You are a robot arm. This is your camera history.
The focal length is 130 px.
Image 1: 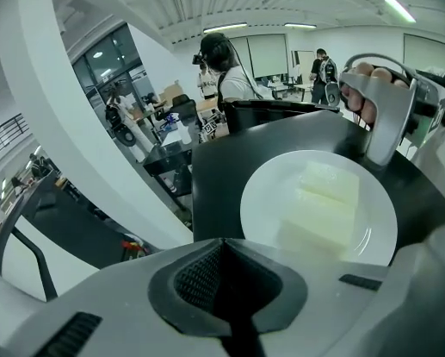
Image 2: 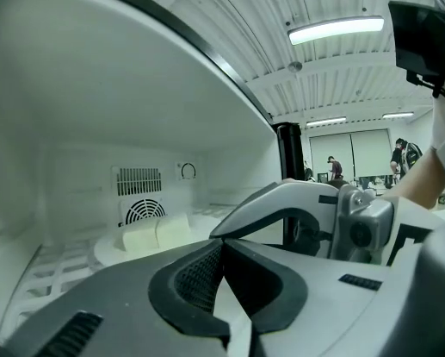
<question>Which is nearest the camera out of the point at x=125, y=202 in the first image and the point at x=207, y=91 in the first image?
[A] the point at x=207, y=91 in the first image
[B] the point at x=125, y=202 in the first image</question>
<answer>B</answer>
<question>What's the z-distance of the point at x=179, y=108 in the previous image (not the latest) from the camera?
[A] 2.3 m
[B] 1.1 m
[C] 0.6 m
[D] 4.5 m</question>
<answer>A</answer>
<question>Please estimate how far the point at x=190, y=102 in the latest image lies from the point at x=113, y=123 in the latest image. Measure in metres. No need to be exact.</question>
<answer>0.1 m</answer>
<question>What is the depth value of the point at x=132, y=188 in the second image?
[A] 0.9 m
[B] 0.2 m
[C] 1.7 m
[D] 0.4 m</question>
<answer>B</answer>
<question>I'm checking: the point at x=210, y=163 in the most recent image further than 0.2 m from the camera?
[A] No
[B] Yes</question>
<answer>B</answer>
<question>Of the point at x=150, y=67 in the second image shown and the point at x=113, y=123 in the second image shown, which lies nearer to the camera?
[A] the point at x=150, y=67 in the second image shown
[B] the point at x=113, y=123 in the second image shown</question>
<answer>A</answer>
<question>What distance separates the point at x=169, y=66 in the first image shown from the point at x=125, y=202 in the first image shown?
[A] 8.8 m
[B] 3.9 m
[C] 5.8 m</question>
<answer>C</answer>
